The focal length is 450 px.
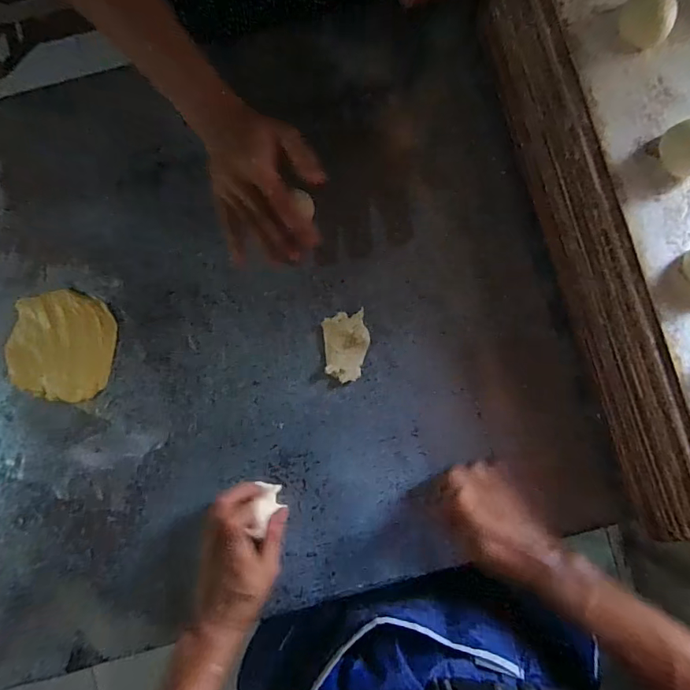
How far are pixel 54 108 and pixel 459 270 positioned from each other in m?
0.492

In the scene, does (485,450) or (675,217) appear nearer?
(675,217)

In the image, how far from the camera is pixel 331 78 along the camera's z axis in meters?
0.501

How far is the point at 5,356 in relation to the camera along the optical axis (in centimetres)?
47.8

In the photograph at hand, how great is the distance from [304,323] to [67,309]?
0.255 m

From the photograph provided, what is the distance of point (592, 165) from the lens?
1.259 feet

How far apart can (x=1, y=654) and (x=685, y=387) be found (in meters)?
0.724

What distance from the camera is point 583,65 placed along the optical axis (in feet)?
1.263

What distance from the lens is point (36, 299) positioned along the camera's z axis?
1.589 feet

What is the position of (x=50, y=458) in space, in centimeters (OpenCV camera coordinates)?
(-31.2, 12.1, 47.3)

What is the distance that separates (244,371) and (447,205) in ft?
0.943

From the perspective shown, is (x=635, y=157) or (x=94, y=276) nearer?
(x=635, y=157)

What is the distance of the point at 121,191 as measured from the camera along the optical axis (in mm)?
502

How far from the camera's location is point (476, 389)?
482 millimetres

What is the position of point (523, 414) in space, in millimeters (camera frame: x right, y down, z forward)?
(192, 75, 481)

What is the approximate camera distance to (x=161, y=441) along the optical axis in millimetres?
480

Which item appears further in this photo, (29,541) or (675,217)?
(29,541)

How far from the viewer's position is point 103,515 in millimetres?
478

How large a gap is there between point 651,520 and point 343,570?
310 mm

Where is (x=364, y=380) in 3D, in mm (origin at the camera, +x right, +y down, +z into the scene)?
(21, 38, 480)

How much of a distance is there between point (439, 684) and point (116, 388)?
16.53 inches
